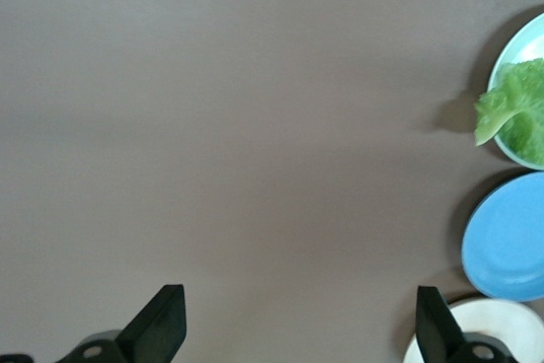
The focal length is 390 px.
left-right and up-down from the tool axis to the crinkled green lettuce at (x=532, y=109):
10.1 in to the right, 3.8 in up
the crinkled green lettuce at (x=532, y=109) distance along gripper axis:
12.3 in
